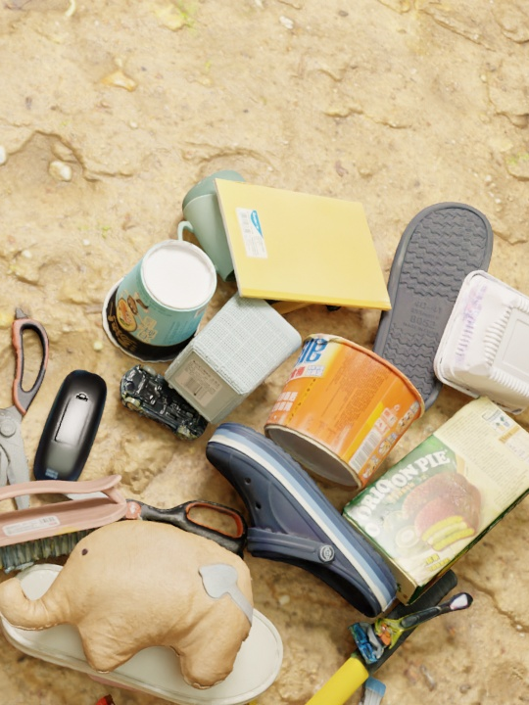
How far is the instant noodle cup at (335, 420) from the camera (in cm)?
95.4
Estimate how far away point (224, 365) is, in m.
0.902
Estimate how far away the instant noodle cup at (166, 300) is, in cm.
94.6
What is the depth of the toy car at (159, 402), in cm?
95.3
